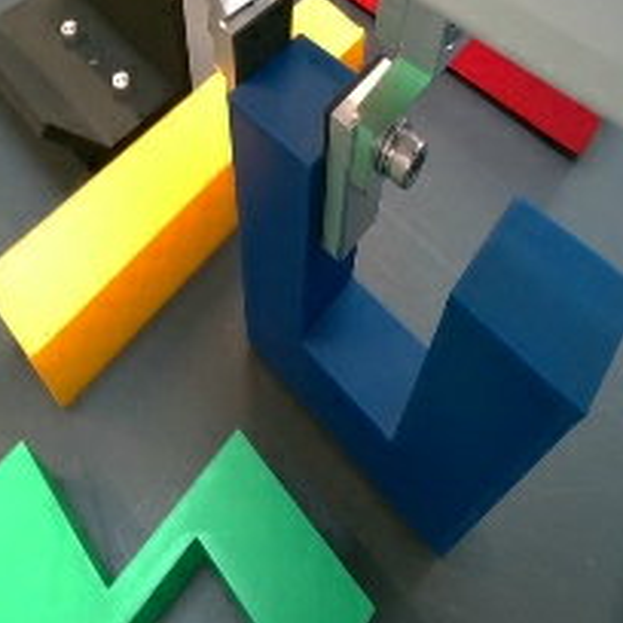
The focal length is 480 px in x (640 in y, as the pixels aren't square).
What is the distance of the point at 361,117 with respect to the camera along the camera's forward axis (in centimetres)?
11.6

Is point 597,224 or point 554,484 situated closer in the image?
point 554,484

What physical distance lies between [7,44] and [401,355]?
25.1 cm

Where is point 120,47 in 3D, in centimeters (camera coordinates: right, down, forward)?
(-11.5, -11.9, 27.3)

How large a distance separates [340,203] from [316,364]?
0.204 ft

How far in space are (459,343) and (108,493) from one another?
0.458 ft

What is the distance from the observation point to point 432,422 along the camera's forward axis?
5.73 inches

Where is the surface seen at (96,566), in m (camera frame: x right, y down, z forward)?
(-0.069, 0.061, 0.149)

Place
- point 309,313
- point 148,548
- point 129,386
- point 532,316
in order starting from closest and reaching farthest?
point 532,316
point 148,548
point 309,313
point 129,386

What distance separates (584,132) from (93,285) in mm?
253

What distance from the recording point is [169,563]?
0.15 meters

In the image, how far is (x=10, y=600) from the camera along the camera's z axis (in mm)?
139

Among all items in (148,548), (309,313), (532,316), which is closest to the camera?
(532,316)

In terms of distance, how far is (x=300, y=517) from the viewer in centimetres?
15.8

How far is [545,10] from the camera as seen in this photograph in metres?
0.06

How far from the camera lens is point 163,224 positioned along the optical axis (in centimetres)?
18.8

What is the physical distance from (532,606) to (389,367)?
0.274ft

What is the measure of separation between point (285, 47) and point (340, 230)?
47 millimetres

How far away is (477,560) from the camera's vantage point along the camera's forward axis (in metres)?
0.19

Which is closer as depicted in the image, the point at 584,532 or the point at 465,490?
the point at 465,490

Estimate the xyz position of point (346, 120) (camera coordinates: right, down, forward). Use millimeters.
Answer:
(9, -35, 117)

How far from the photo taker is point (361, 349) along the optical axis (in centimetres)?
18.5

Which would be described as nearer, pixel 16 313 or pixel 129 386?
pixel 16 313
